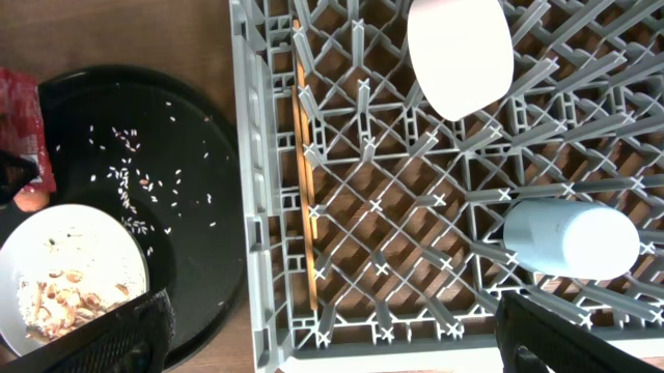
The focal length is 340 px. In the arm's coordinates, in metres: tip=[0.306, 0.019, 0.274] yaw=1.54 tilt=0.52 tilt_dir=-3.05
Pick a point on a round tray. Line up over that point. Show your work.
Round tray: pixel (100, 98)
Spot straight below the gripper: (347, 238)
Offset right in the image ≈ -0.301 m
Offset up in the image ≈ 0.165 m
Image right, in the arm's axes = (cos(yaw), sin(yaw)) = (cos(1.54), sin(1.54)) = (0.031, 1.000)
Image up, in the arm's axes = (-sin(yaw), cos(yaw)) = (-1.000, 0.031)
Move = offset right × image right + offset up × image up = -0.301 × (0.031, 1.000) + 0.165 × (-1.000, 0.031) = (-0.174, -0.296) m
Target = tip + move = (0.306, 0.019) + (-0.174, -0.296) = (0.132, -0.277) m
Distance to move = √((-0.174)² + (-0.296)²) = 0.343 m
Already lined up (within 0.02 m)? 0.343 ≥ 0.02, so no
